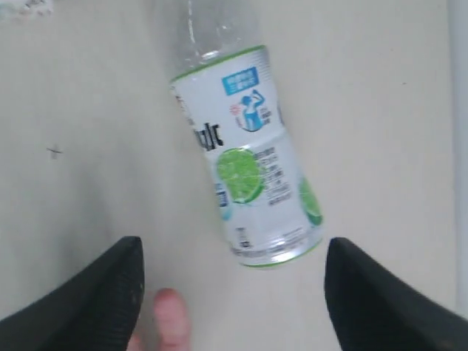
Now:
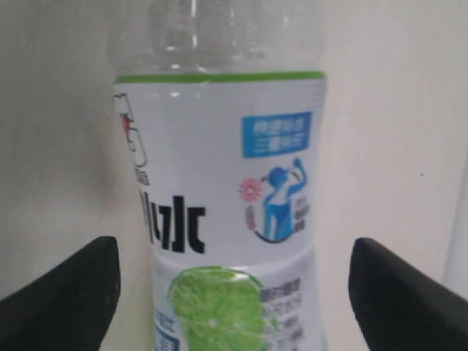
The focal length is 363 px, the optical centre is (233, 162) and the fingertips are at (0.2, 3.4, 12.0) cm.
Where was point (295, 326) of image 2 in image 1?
[276, 169]
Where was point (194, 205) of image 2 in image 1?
[213, 124]
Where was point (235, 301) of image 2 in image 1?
[242, 162]
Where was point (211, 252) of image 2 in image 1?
[226, 143]
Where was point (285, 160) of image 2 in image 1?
[247, 92]
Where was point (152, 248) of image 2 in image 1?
[204, 154]
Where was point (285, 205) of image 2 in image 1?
[254, 113]
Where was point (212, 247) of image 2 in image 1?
[226, 140]
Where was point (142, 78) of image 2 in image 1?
[177, 77]
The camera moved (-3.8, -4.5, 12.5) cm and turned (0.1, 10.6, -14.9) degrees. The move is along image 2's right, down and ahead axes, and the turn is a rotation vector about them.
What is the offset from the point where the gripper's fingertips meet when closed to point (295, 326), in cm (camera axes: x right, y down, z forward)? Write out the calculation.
Same point in image 1: (276, 169)
Lens distortion: small
Corrected for the turn = (276, 169) rotated by (-0.1, -10.6, 14.9) degrees = (206, 172)
Disparity in y = 172 − 326 = -154 px
Pixels from centre = 172 − 162 = 10 px
Depth = (focal length × move down − pixels from centre × move ahead) / disparity = (363 × (-4.5) − 10 × 12.5) / (-154) = (-1633.5 − 125) / (-154) = -1758.5 / (-154) = 11.4 cm
Right of the camera = (x − centre x) × depth / focal length = (295 − 233) × 11.4 / 363 = 1.9 cm
Down from the camera = (y − centre y) × depth / focal length = (326 − 162) × 11.4 / 363 = 5.2 cm
Offset = (right, down, depth) − fingertips = (1.9, 5.2, 11.4) − (0.2, 3.4, 12.0) = (1.7, 1.8, -0.6) cm
Between the fingers? maybe
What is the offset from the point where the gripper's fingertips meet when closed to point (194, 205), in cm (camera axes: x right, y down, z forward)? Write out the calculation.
Same point in image 1: (213, 124)
Lens distortion: small
Corrected for the turn = (213, 124) rotated by (-0.1, -10.6, 14.9) degrees = (156, 111)
Disparity in y = 111 − 205 = -94 px
Pixels from centre = 111 − 162 = -51 px
Depth = (focal length × move down − pixels from centre × move ahead) / disparity = (363 × (-4.5) − (-51) × 12.5) / (-94) = (-1633.5 − (-637.5)) / (-94) = -996 / (-94) = 10.6 cm
Right of the camera = (x − centre x) × depth / focal length = (194 − 233) × 10.6 / 363 = -1.1 cm
Down from the camera = (y − centre y) × depth / focal length = (205 − 162) × 10.6 / 363 = 1.3 cm
Offset = (right, down, depth) − fingertips = (-1.1, 1.3, 10.6) − (0.2, 3.4, 12.0) = (-1.3, -2.1, -1.4) cm
Between the fingers? no
